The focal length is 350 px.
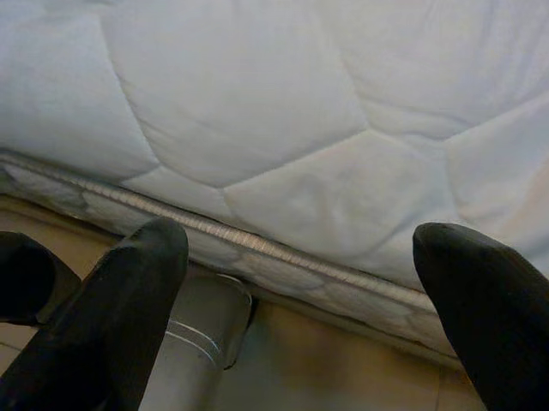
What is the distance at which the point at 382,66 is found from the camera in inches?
6.54

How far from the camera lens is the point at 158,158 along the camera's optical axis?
0.636 ft

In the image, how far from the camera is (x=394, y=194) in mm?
172

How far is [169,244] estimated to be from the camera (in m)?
0.088

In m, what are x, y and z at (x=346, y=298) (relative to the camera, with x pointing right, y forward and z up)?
(0.054, 0.258, -0.070)

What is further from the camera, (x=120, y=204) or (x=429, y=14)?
(x=120, y=204)

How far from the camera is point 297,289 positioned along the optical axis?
284 mm

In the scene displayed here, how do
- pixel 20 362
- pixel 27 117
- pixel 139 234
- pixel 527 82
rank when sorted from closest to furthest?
pixel 20 362, pixel 139 234, pixel 527 82, pixel 27 117

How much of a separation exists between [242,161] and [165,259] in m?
0.108

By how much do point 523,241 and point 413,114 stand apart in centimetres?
8.3

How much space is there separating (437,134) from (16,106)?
223 millimetres

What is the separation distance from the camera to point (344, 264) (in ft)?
0.679

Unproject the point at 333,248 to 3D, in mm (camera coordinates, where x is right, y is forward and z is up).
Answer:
(34, 198, -25)

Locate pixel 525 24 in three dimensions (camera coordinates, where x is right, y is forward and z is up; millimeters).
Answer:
(118, 163, 85)

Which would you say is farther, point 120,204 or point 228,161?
point 120,204

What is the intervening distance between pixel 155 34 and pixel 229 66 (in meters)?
0.042

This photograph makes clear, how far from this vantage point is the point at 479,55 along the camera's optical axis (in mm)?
163

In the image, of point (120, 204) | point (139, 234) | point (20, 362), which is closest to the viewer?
point (20, 362)

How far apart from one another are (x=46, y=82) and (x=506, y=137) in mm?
236

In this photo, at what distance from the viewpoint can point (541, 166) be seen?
16.3cm

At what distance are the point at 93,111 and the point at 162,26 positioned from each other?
2.31 inches

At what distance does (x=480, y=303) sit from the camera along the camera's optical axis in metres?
0.073

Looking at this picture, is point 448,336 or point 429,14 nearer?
point 448,336
